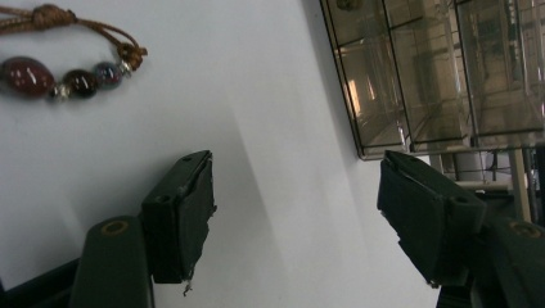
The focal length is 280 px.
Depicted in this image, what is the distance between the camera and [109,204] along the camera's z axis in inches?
3.20

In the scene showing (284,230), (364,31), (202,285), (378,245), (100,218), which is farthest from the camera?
(378,245)

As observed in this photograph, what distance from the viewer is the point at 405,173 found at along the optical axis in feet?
0.267

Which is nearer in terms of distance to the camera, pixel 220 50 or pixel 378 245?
pixel 220 50

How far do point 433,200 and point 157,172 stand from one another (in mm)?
82

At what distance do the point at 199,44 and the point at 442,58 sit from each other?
133 millimetres

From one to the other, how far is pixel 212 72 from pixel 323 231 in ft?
0.354

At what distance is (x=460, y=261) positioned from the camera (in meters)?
0.065

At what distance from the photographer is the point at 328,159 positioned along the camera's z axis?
0.174 meters

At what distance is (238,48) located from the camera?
0.411 feet

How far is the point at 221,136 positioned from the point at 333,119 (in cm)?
9.3

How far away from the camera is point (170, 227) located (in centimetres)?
6.2

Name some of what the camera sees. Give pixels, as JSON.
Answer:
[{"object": "beaded bracelet", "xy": [81, 84]}]

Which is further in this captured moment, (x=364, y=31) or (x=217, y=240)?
(x=364, y=31)

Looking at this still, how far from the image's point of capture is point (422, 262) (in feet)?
0.238

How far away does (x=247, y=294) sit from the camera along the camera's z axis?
11.6 centimetres

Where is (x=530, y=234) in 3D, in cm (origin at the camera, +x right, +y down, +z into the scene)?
(5.3, 1.7, 5.7)

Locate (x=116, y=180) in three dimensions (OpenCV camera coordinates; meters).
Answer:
(-0.047, 0.008, 0.083)
